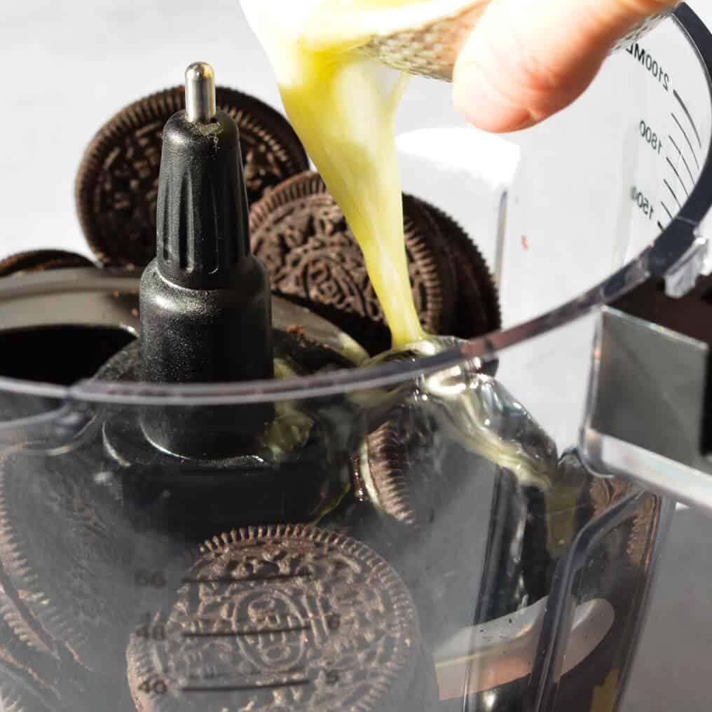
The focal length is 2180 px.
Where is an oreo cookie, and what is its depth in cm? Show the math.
Pixel: (139, 170)
Edges: (78, 207), (284, 120)
Size in the image = √((284 − 78)² + (207 − 120)²) = 224 px
True size ≈ 4.6 cm
Depth = focal length × true size / size in the image = 2180 × 4.6 / 224 = 44.8 cm
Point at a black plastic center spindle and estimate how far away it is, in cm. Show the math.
Pixel: (205, 281)
Edges: (199, 62), (209, 454)
Size in the image = √((209 − 199)² + (454 − 62)²) = 392 px
True size ≈ 6.4 cm
Depth = focal length × true size / size in the image = 2180 × 6.4 / 392 = 35.6 cm
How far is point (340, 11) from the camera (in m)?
0.360
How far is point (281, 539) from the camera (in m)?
0.316
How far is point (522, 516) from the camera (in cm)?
32.9
